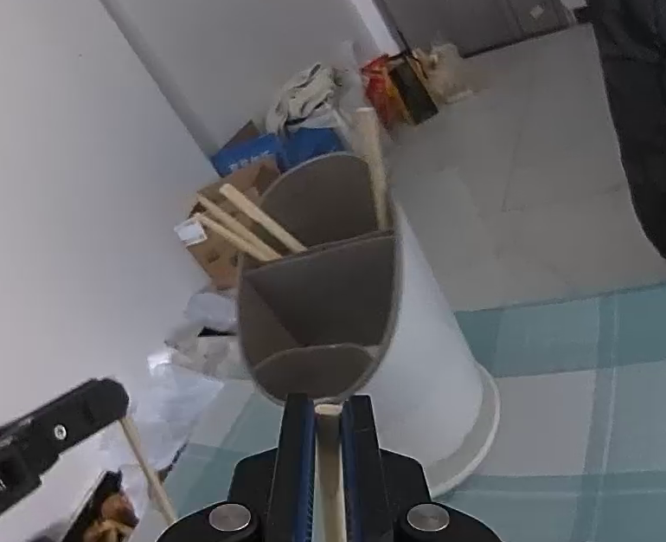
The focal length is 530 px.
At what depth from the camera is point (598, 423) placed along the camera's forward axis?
0.878 ft

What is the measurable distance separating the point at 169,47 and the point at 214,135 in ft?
1.024

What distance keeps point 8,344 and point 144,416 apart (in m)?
0.334

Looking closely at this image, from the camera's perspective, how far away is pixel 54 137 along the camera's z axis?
1.111 m

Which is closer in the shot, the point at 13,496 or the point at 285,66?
the point at 13,496

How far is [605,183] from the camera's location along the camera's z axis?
3.688 ft

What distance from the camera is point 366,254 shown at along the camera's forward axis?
0.868 feet

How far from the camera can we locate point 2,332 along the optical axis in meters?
0.963

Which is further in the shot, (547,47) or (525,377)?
(547,47)

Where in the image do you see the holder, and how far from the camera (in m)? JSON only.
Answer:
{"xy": [357, 293], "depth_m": 0.285}

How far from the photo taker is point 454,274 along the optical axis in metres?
1.168

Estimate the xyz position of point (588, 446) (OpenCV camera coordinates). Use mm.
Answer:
(142, 97, 261)

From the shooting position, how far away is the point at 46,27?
1.096m

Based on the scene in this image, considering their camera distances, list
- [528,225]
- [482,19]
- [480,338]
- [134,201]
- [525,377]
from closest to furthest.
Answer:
[525,377] < [480,338] < [528,225] < [134,201] < [482,19]

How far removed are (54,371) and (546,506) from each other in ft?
3.551

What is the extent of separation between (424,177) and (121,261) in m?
0.917

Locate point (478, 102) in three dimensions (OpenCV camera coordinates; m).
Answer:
(0.548, -0.633, 1.886)

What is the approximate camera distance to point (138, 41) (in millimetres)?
1359
